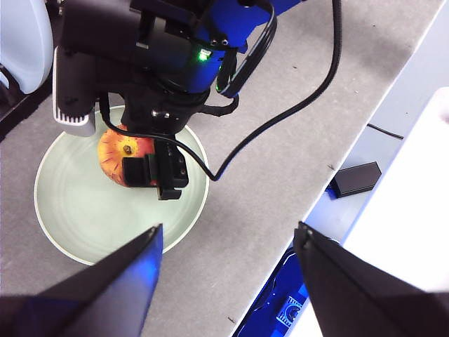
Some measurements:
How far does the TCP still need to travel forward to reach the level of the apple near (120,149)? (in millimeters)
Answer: 212mm.
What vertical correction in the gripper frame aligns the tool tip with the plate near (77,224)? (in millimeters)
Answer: Down: 125mm.
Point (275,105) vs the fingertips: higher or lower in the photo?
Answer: Higher.
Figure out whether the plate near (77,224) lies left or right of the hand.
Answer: Left.
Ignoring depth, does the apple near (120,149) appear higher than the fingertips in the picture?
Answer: Yes.
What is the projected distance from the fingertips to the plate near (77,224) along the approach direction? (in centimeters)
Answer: 22.2cm.
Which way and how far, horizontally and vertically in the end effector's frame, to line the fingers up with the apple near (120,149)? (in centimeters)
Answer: Left: 11.7cm and down: 2.8cm.
